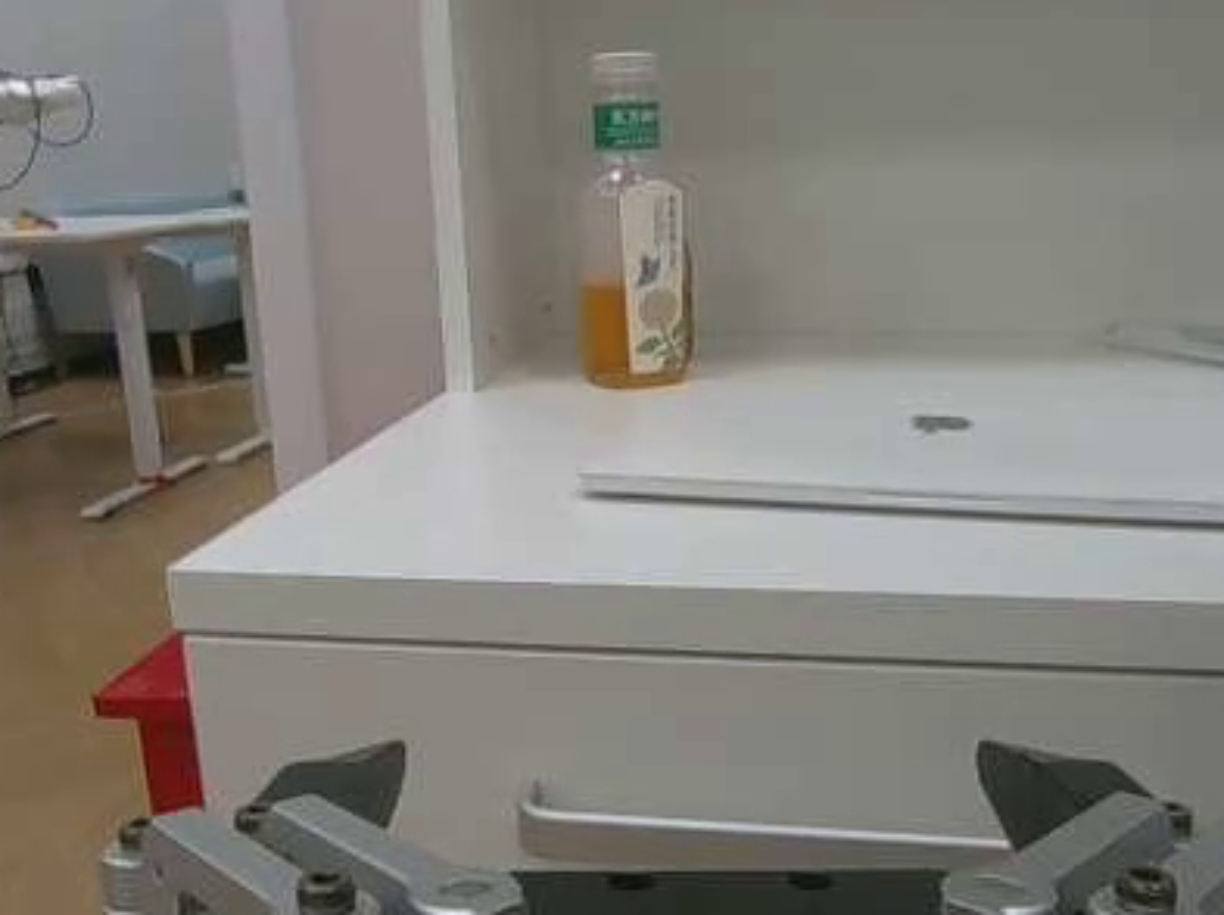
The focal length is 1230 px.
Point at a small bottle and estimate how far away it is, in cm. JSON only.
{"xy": [636, 303], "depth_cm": 70.2}
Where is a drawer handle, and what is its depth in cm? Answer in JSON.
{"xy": [559, 832], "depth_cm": 40.3}
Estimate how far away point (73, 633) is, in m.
2.228
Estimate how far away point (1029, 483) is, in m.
0.458
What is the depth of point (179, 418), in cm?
396.4
